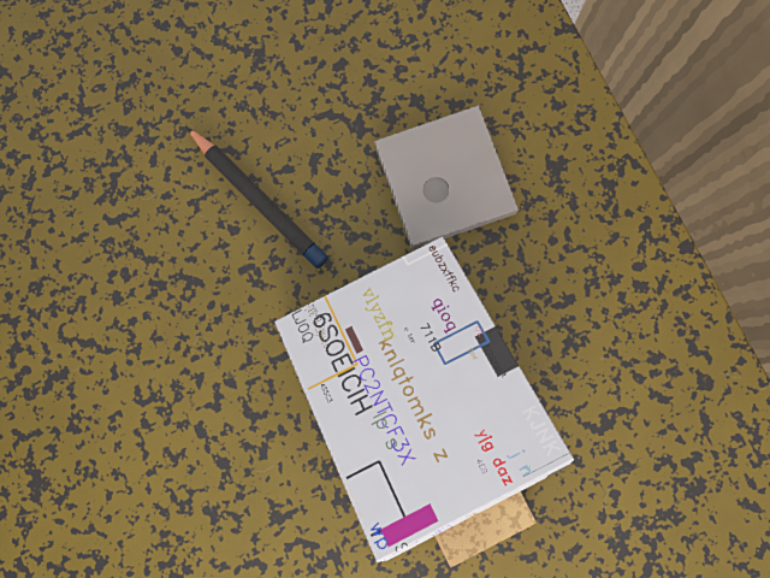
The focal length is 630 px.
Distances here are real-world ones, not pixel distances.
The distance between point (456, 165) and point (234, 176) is 127 mm.
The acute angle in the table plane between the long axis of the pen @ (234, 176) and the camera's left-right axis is 45°.
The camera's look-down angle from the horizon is 82°.
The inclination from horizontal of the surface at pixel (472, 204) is 0°.
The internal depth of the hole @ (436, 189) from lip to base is 4 mm.
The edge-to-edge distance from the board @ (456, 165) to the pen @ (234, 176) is 47 mm.
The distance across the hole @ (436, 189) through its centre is 15 mm.
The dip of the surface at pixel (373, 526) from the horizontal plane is 16°.
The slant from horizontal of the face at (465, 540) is 0°.
